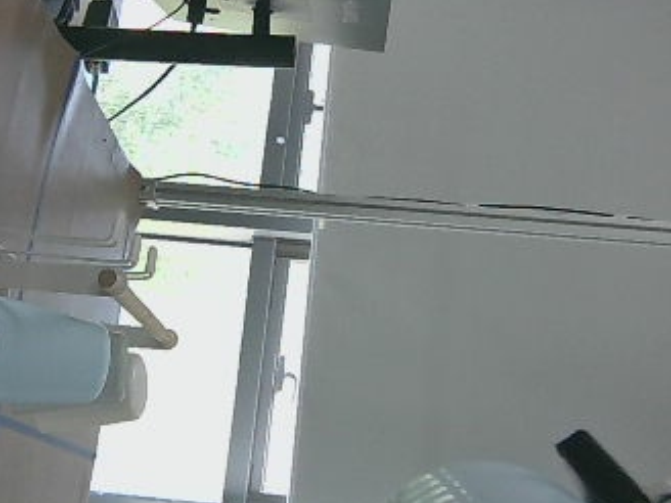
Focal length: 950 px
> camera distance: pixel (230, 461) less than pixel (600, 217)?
no
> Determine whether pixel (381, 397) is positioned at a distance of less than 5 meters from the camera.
yes
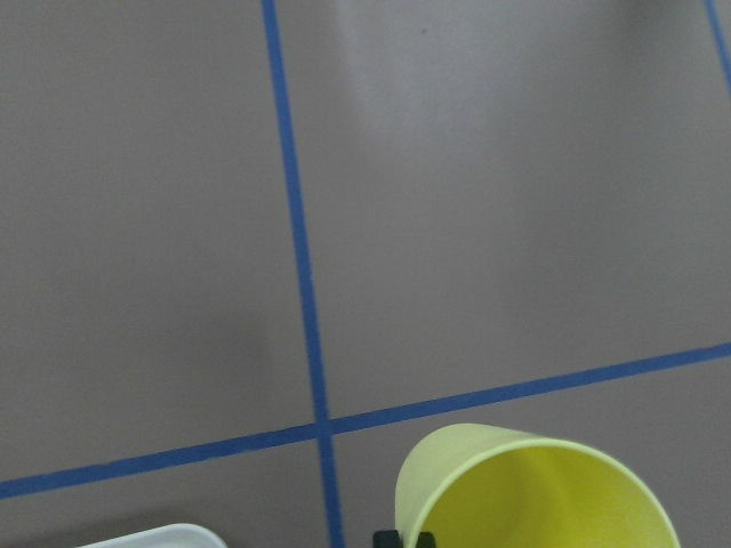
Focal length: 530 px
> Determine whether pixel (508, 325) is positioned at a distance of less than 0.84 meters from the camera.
yes
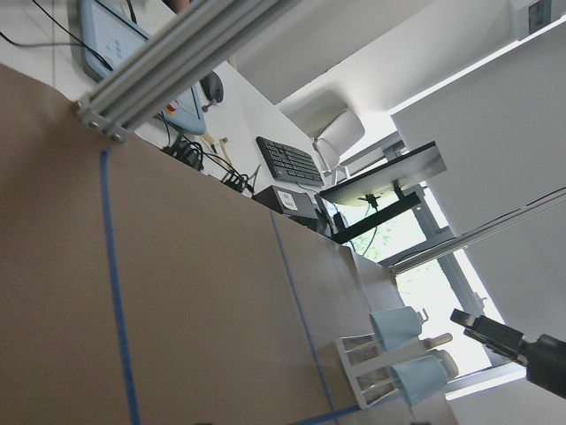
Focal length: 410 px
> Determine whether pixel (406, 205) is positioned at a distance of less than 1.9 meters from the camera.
yes
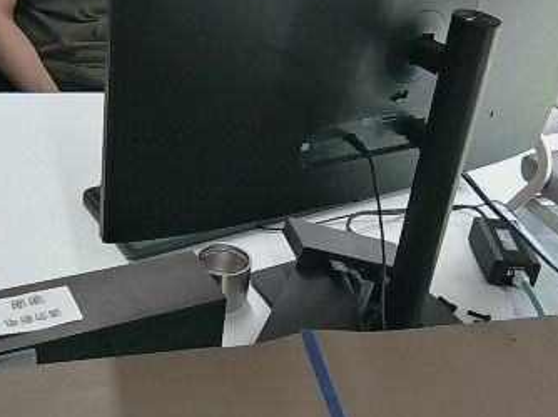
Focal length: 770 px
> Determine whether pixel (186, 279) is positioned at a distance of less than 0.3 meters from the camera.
no
